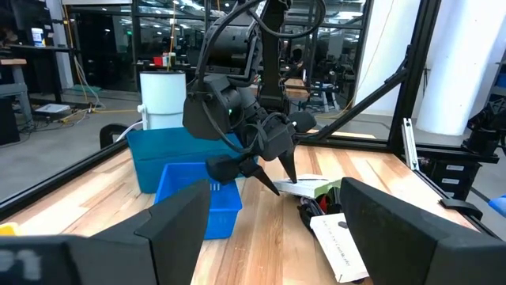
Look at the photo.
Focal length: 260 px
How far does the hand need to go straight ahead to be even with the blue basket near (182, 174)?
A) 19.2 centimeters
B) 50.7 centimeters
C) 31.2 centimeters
C

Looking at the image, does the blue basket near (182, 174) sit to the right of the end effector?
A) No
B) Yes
A

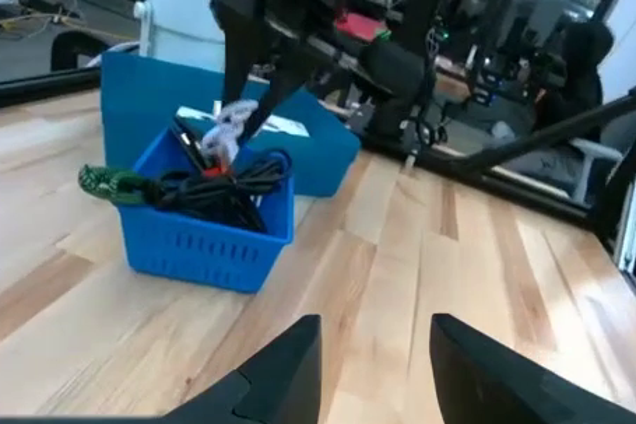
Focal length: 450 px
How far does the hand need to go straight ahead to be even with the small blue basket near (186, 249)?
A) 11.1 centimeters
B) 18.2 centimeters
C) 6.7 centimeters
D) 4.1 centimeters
B

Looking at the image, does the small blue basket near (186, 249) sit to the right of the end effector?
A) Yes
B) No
B

